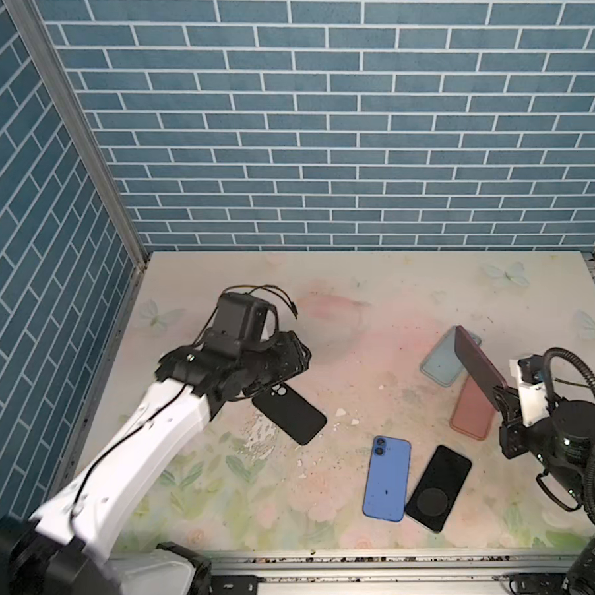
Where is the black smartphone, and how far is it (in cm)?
(439, 485), 87.0 cm
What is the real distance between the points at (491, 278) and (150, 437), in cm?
91.8
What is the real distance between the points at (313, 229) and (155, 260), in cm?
41.2
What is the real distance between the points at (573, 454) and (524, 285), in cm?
69.9
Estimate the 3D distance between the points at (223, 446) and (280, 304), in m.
0.406
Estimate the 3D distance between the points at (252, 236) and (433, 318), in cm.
49.8
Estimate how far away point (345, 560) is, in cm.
82.2
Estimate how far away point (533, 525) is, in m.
0.836
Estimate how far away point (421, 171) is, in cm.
108.0
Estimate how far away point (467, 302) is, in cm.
115.3
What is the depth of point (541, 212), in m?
1.176
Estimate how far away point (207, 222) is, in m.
1.184
